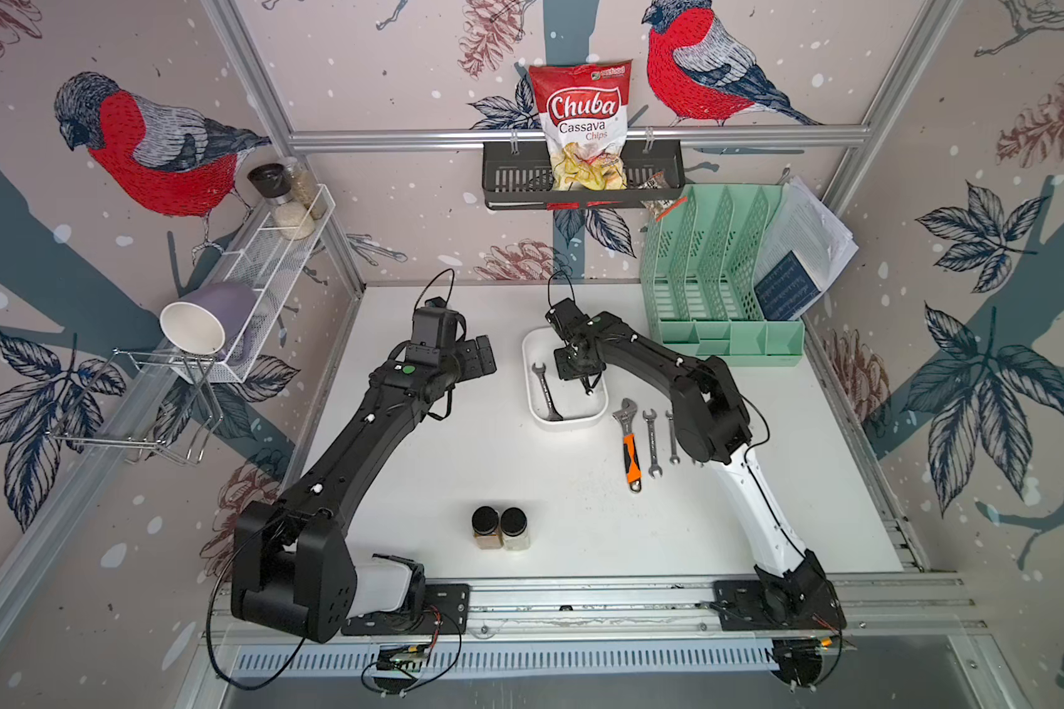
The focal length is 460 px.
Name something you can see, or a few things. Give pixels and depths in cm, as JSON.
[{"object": "orange handled adjustable wrench", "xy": [630, 447], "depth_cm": 92.3}, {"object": "spice jar on shelf", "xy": [292, 222], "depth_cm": 84.6}, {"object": "black wire hanging basket", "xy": [516, 175], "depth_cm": 96.4}, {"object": "dark blue notebook", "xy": [787, 287], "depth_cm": 104.2}, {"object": "brown spice jar black lid", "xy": [485, 520], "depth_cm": 75.0}, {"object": "white paper documents", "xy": [801, 222], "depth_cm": 100.5}]
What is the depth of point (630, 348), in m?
0.727
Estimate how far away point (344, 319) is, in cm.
122.5
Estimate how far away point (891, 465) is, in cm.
92.8
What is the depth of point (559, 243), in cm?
120.9
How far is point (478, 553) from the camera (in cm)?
81.1
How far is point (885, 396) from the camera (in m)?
0.939
